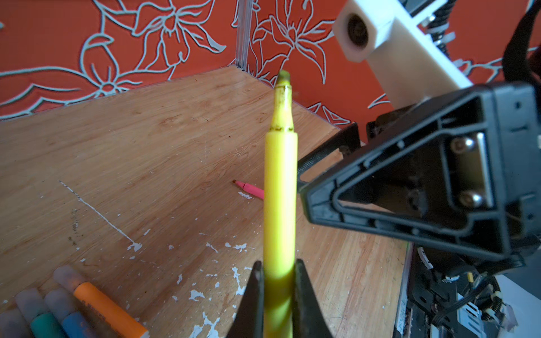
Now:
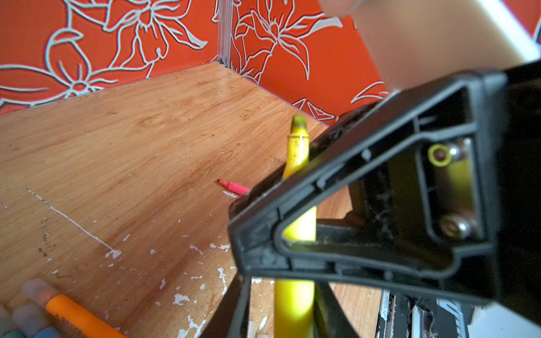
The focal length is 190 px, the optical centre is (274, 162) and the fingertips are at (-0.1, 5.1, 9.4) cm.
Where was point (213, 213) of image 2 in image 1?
[228, 213]
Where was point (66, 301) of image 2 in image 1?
[92, 289]
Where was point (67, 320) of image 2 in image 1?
[92, 306]
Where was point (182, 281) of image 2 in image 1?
[198, 278]
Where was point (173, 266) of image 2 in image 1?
[190, 262]
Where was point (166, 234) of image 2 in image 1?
[183, 231]
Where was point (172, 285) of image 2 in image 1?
[188, 281]
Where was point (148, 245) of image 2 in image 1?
[166, 240]
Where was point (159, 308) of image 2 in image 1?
[176, 302]
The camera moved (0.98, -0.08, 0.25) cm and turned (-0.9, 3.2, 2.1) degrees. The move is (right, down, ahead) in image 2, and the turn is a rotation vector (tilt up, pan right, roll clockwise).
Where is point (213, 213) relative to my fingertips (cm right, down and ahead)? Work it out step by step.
Same point in image 1: (228, 213)
Lens distortion: small
Without the rotation = (228, 213) rotated by (0.9, -3.2, -2.1) degrees = (219, 212)
Parallax in x = 219 − 213 = 6 px, too small to triangulate
Depth ≈ 32.4 cm
Right of the camera ≈ -10.6 cm
Down from the camera ≈ 8.1 cm
Offset = (right, down, depth) − fingertips = (-10.6, 8.1, 32.4) − (-0.1, 5.1, 9.4) = (-10.5, 3.0, 23.0) cm
Between the fingers? no
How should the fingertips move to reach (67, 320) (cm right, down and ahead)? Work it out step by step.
Same point in image 1: (92, 306)
Lens distortion: small, but non-square pixels can throw off triangulation
Depth ≈ 19.8 cm
Right of the camera ≈ -21.6 cm
Down from the camera ≈ 15.3 cm
Offset = (right, down, depth) − fingertips = (-21.6, 15.3, 19.8) − (-0.1, 5.1, 9.4) = (-21.5, 10.2, 10.4) cm
Between the fingers? no
